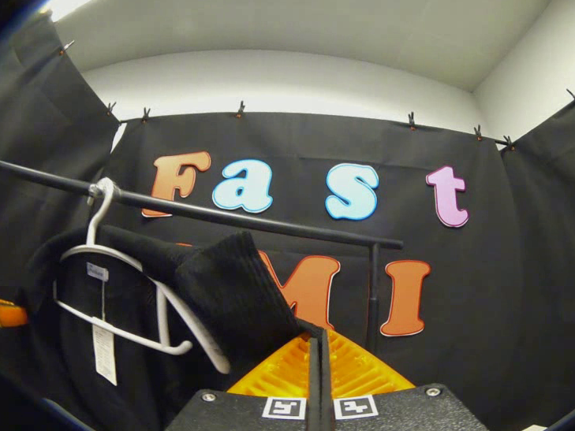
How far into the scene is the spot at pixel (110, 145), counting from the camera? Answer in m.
1.197 m
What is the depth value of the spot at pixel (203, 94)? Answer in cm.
169.1 cm
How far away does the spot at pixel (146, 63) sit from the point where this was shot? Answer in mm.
1880 mm
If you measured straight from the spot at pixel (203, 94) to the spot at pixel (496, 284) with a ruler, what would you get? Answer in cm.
226.8 cm
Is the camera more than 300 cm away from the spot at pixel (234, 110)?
nope
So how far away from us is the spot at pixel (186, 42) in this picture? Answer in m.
1.997 m
